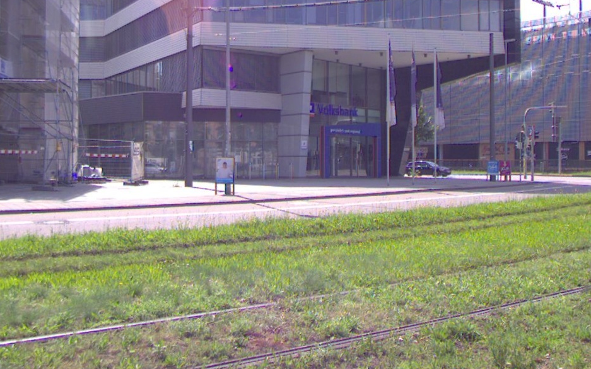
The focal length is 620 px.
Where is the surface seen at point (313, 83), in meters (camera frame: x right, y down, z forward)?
(1.24, -7.13, 45.35)

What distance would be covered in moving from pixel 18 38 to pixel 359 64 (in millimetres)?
28898

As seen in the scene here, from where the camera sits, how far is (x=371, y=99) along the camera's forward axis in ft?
169

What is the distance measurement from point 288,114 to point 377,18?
8709mm

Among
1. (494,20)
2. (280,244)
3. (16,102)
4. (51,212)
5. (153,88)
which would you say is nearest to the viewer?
(280,244)

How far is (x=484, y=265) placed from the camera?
320 inches

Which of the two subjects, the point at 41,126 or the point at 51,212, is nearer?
the point at 51,212

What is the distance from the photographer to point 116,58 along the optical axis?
5073 cm

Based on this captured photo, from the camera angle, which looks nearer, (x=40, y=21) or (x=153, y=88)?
(x=40, y=21)

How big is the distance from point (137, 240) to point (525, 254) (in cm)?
587

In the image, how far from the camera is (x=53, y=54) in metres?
29.1

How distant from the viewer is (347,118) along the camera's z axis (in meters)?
47.7

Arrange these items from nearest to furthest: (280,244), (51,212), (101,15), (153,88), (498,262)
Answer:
(498,262) < (280,244) < (51,212) < (153,88) < (101,15)

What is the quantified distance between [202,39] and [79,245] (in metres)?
31.1

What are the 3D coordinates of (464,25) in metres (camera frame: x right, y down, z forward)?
(12.12, -11.07, 45.31)

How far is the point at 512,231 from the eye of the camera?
11.6 metres

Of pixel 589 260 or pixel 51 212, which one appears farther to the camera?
pixel 51 212

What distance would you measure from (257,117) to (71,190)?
23251 mm

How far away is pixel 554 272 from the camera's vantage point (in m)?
7.82

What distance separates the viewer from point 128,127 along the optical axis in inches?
1633

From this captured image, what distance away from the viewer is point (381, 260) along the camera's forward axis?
330 inches

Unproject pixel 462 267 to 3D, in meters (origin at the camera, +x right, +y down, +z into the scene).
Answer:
(2.07, 0.98, 8.05)

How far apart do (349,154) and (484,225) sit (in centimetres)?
3585
